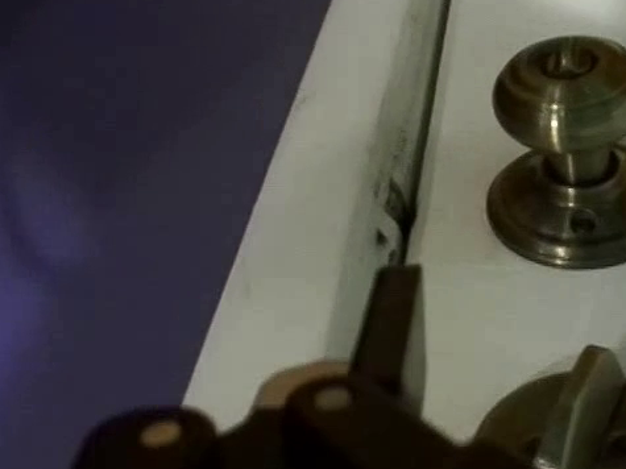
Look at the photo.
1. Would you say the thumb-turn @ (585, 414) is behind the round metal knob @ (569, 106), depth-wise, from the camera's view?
No
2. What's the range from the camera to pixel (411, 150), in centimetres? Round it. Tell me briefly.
38 cm or so.
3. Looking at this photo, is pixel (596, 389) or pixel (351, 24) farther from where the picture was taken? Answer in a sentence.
That's pixel (351, 24).
